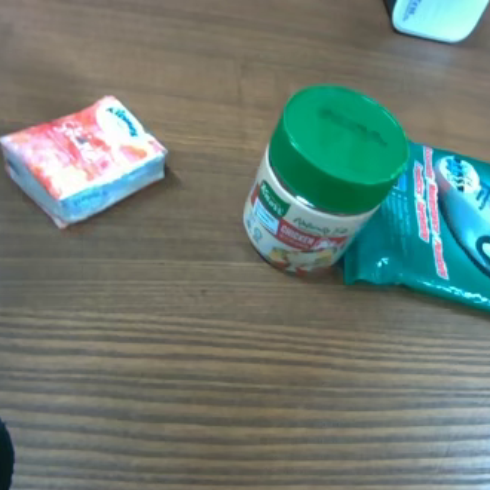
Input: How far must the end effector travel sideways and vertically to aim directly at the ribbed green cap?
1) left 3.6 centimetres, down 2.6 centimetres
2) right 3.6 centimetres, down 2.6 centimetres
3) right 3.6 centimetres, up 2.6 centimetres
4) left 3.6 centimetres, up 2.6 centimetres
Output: 3)
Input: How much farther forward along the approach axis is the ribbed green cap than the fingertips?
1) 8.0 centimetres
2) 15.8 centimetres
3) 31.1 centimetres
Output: 2)
